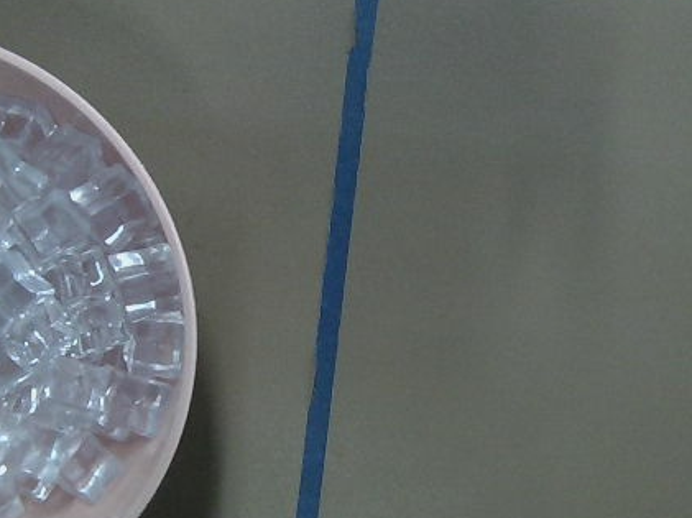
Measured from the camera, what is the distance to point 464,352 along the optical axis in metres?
0.34

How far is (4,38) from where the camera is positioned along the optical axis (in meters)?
0.34

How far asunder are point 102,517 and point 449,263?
180mm

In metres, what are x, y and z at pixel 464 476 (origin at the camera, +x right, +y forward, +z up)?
(0.054, 0.347, -0.100)

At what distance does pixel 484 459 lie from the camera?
0.35 m

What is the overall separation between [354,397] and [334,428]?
0.02 meters

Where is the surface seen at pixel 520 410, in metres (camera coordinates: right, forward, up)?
(0.079, 0.346, -0.069)

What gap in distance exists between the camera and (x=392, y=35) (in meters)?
0.34

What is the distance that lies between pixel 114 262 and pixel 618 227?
0.22 metres

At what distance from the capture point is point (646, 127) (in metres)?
0.34

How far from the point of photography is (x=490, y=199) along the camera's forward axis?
1.124 feet

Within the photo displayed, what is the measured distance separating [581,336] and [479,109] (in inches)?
4.40

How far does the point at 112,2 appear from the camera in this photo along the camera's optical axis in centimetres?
33.9

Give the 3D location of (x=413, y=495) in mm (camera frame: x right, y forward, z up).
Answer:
(31, 347, -109)

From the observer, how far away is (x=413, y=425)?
1.136ft

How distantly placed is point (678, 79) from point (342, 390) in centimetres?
20.3

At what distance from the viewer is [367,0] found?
1.113ft

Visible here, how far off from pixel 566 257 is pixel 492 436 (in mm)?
88
